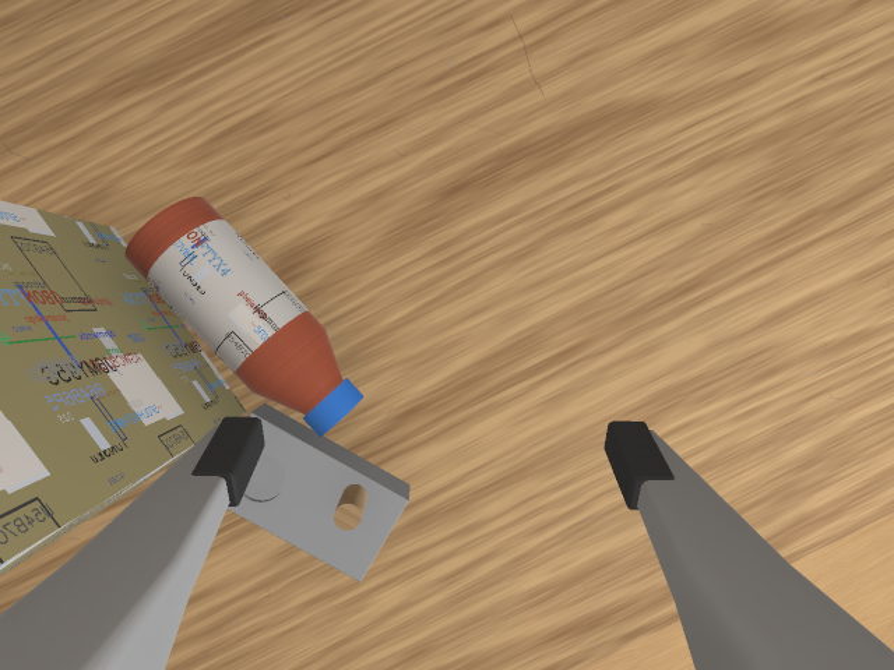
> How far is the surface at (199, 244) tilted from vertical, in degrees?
63
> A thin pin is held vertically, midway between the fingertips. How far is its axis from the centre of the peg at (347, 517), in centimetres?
8
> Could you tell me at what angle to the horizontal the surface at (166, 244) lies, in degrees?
1
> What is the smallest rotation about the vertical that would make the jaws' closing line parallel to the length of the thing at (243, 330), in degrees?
47
